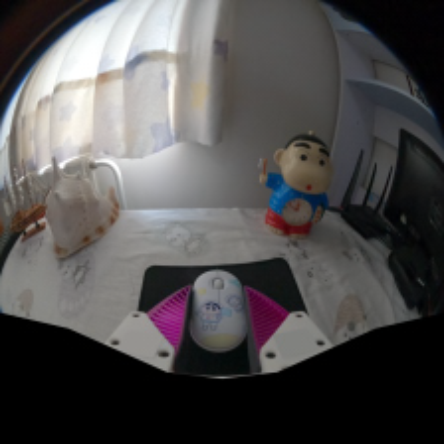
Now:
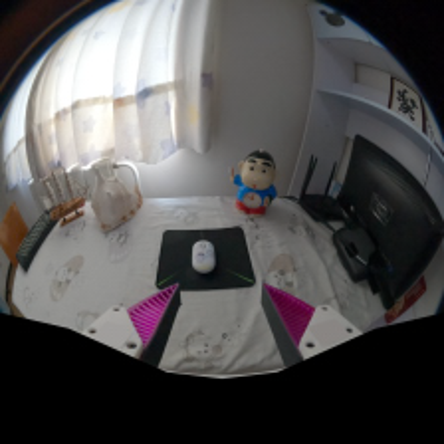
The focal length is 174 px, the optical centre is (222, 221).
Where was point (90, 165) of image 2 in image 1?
[63, 163]
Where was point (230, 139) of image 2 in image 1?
[248, 131]
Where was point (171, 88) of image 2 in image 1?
[172, 60]
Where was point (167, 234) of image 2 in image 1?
[153, 274]
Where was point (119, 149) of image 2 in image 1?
[97, 141]
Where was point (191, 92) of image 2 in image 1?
[198, 64]
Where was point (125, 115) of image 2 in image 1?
[109, 93]
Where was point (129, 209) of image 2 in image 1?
[96, 224]
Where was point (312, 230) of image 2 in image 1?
[366, 253]
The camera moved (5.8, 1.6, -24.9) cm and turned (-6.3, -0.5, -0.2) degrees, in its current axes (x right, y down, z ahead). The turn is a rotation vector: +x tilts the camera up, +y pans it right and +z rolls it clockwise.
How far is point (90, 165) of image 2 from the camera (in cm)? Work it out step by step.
Match in image 1: (63, 163)
Lens distortion: too large to triangulate
Depth by eye ≈ 63.6 cm
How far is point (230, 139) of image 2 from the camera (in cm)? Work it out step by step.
Match in image 1: (248, 131)
Lens distortion: too large to triangulate
Depth by eye ≈ 75.0 cm
